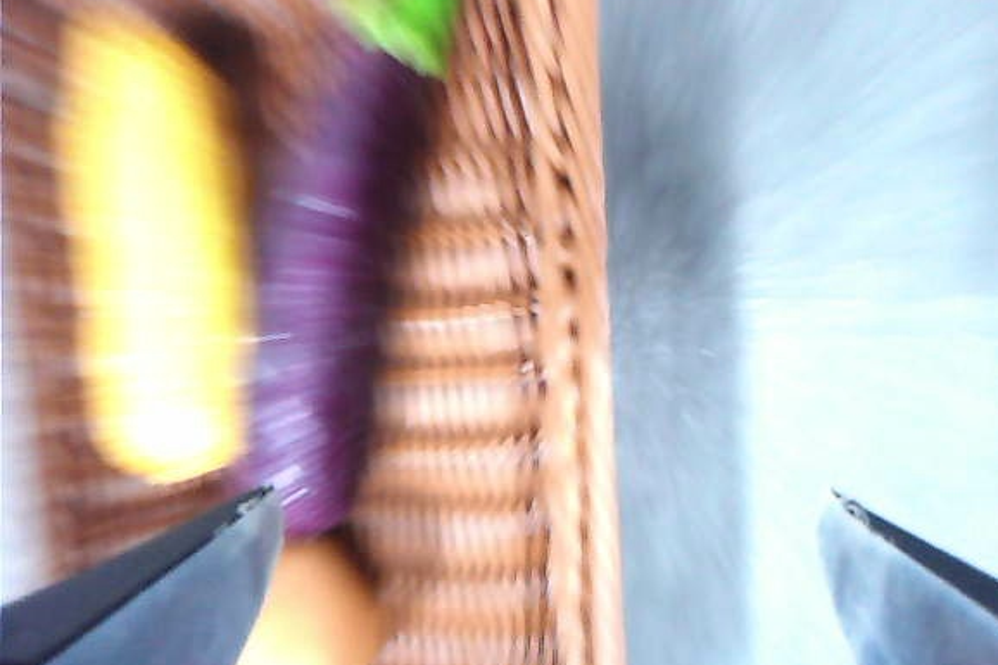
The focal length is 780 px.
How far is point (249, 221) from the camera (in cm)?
23.0
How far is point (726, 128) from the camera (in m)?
0.215
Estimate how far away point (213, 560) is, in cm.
8.9
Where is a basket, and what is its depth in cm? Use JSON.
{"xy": [489, 515], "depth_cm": 24.4}
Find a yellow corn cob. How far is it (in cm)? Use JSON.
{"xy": [151, 168], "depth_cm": 21.9}
